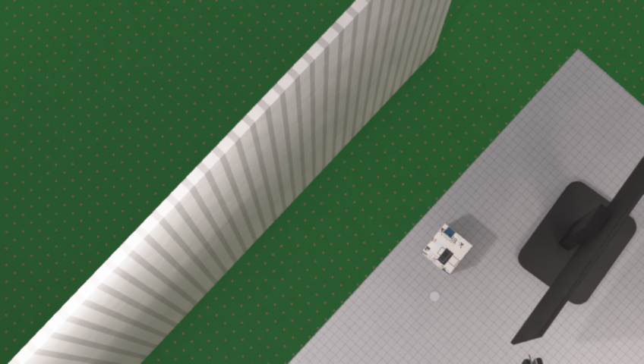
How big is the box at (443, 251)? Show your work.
Actual size ≈ 7.6 cm
Edge pixels: (435, 263), (458, 234)
Apparent size = √((458 − 435)² + (263 − 234)²) = 37 px
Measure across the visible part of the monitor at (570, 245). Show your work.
Actual size ≈ 16.9 cm
Edge pixels: (540, 223), (607, 271)
Apparent size = √((607 − 540)² + (271 − 223)²) = 82 px
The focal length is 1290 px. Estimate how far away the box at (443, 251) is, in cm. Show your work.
Distance = focal length × actual size ÷ apparent size = 1290 × 7.6 ÷ 37 = 265.0 cm
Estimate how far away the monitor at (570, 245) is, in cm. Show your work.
Distance = focal length × actual size ÷ apparent size = 1290 × 16.9 ÷ 82 = 265.9 cm
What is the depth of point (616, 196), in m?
2.556
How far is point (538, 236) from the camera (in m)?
2.683
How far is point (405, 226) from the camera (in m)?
3.545
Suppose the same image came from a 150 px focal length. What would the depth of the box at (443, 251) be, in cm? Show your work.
Distance = focal length × actual size ÷ apparent size = 150 × 7.6 ÷ 37 = 30.8 cm
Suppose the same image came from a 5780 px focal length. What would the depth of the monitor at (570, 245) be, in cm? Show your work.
Distance = focal length × actual size ÷ apparent size = 5780 × 16.9 ÷ 82 = 1191.2 cm
